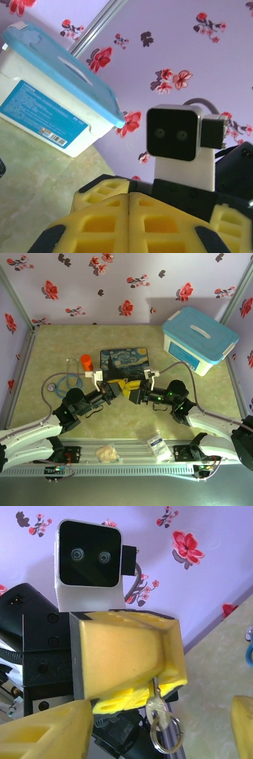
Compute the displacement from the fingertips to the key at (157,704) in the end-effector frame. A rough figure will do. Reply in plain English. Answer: Relative to the gripper's fingertips, the key at (157,704) is positioned 2 millimetres left, 5 millimetres up and 3 millimetres back.
